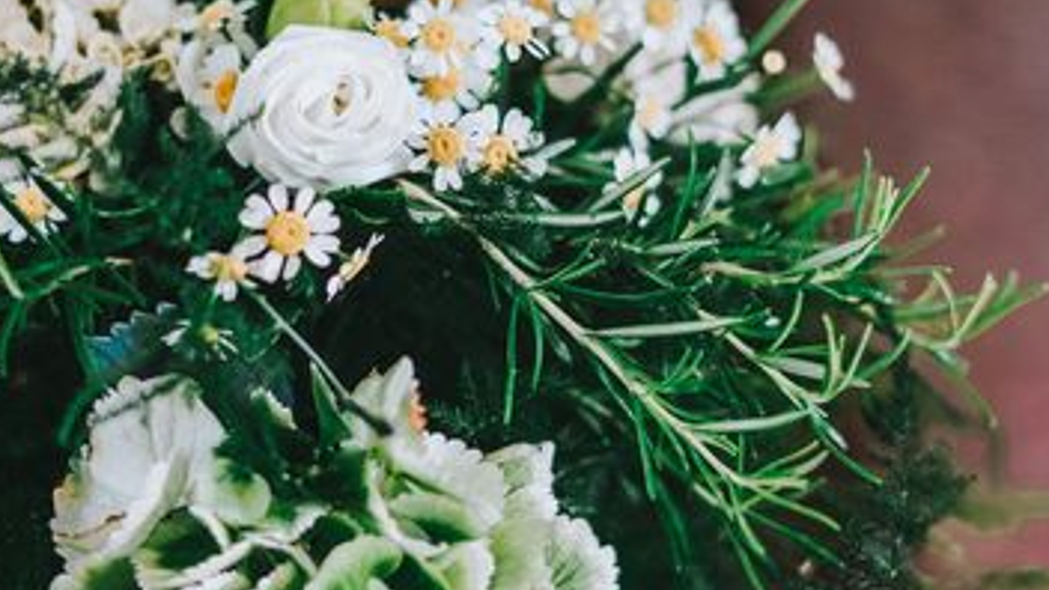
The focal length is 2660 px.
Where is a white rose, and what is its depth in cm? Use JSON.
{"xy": [323, 108], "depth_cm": 65.9}
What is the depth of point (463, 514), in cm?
65.4
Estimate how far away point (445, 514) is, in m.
0.654
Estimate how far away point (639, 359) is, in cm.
71.0
